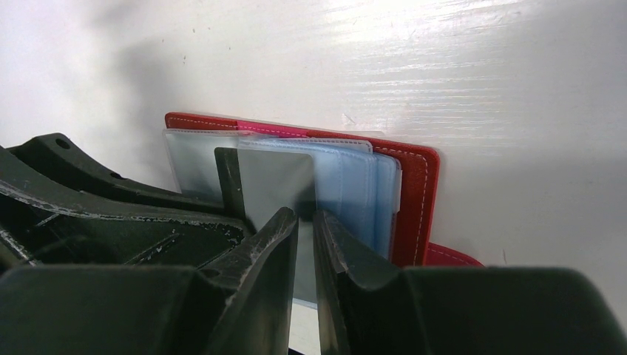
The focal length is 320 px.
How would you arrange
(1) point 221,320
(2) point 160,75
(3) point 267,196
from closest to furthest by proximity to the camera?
1. (1) point 221,320
2. (3) point 267,196
3. (2) point 160,75

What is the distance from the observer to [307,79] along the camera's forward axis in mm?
140

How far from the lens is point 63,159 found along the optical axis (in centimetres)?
16.7

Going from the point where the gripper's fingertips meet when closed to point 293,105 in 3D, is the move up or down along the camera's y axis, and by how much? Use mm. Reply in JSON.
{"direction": "up", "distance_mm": 51}

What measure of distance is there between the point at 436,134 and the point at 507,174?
28 millimetres

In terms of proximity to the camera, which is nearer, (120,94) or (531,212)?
(531,212)

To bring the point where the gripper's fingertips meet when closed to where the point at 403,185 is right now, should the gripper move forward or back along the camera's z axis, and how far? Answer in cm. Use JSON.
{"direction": "back", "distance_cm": 2.1}

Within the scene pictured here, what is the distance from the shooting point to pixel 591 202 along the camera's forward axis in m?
0.099

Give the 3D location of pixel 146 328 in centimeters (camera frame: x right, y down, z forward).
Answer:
(-1.6, 1.4, 3.0)

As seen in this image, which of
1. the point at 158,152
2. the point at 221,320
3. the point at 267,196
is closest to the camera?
the point at 221,320

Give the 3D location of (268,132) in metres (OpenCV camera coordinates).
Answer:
(-0.021, -0.022, 0.159)

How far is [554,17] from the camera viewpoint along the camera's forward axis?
0.089 m

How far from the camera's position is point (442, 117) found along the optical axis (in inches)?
4.51

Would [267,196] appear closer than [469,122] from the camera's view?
No

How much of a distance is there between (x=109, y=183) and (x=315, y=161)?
116 millimetres

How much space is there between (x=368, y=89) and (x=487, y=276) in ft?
0.338

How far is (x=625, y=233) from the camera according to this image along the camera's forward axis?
0.319ft

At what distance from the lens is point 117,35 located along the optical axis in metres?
0.203

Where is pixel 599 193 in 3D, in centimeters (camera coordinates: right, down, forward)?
(8.9, 0.5, 9.7)

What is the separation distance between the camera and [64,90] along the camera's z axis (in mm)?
273

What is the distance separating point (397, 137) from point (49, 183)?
0.158 meters

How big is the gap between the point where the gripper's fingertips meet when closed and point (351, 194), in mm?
25

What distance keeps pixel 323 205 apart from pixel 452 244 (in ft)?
0.187

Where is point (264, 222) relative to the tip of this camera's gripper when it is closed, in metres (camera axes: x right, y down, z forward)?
(-0.022, 0.006, 0.021)

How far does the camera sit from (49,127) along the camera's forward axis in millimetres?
323

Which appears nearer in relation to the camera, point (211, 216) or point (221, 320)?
point (221, 320)

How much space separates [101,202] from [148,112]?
8.5 centimetres
